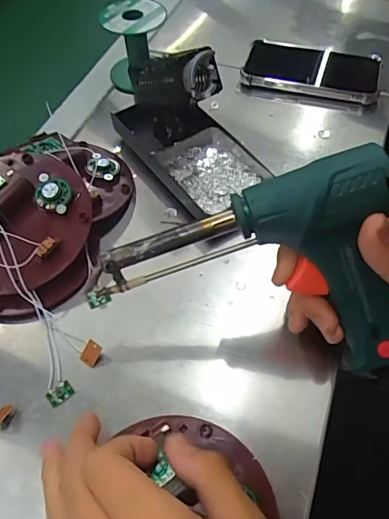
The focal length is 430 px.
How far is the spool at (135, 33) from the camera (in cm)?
47.5
